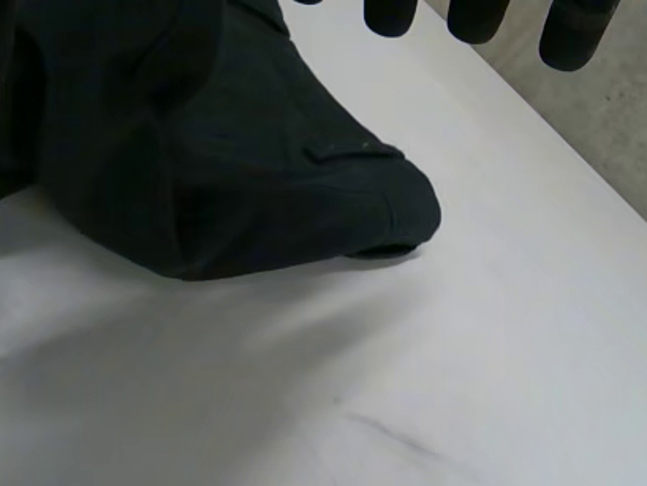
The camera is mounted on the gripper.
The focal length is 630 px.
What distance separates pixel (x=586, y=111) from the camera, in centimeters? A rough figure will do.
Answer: 66
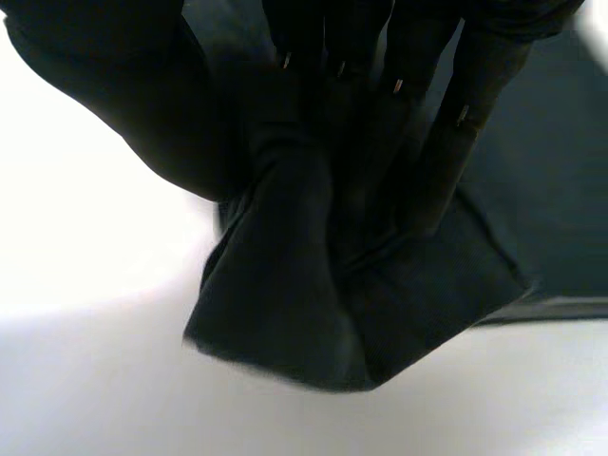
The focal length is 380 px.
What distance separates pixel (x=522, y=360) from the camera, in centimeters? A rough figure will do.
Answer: 33
